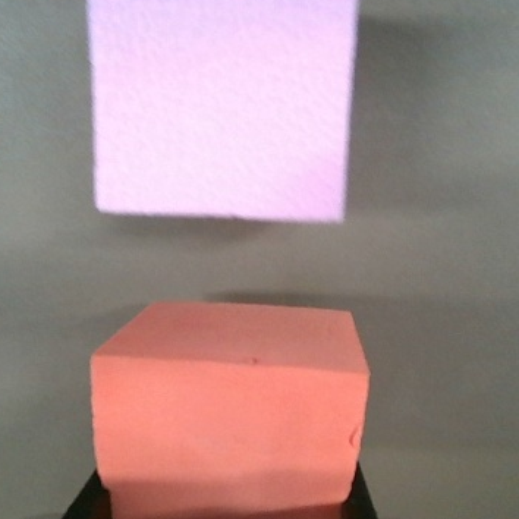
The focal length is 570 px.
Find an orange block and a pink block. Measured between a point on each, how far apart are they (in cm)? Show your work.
Orange block: pixel (229, 406), depth ≈ 12.0 cm
Pink block: pixel (223, 40), depth ≈ 12.4 cm
Difference in the image plane ≈ 7.9 cm
Depth difference = 12.4 − 12.0 = 0.4 cm
Total distance = √(difference in the image plane² + depth difference²) = √(7.9² + 0.4²) = 7.9 cm
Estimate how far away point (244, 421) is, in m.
0.121
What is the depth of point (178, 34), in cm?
12.4
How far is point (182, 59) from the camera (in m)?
0.125
